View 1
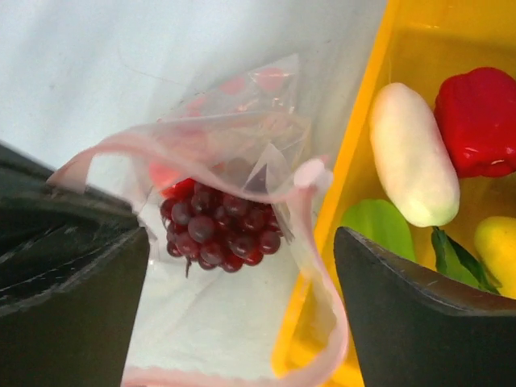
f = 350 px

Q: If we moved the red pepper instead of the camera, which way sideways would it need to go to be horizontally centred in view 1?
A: left
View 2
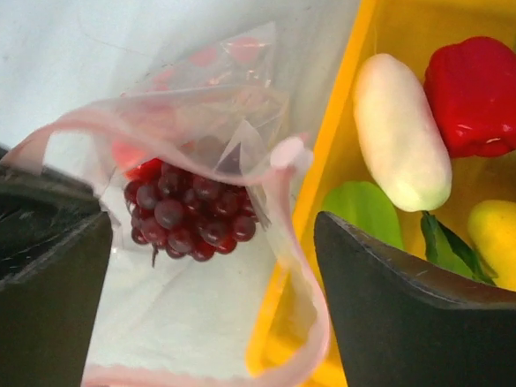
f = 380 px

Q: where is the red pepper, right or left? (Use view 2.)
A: right
